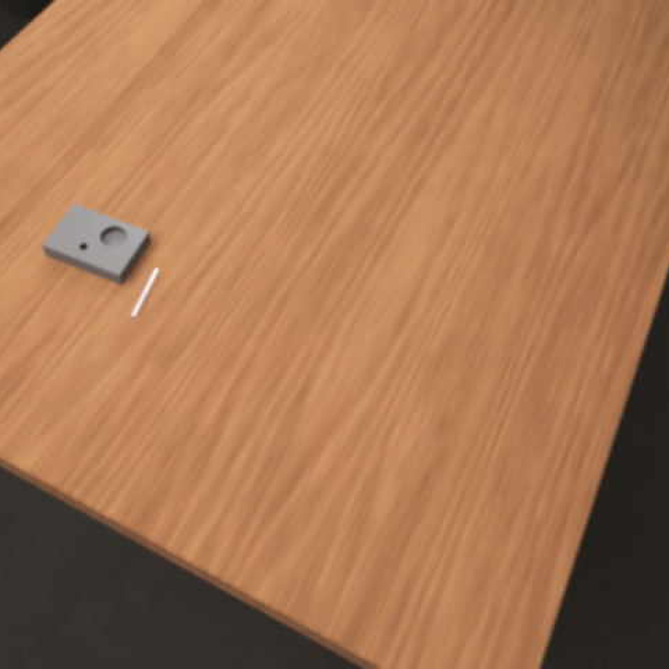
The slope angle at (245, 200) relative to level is 0°.
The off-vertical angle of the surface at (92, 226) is 90°.
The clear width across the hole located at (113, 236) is 22 millimetres.
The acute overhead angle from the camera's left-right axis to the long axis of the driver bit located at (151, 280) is 74°.
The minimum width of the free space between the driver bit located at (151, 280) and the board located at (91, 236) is 17 millimetres.
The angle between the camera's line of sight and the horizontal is 58°.
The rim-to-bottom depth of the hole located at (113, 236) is 7 millimetres.
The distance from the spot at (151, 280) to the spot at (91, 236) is 64 millimetres.
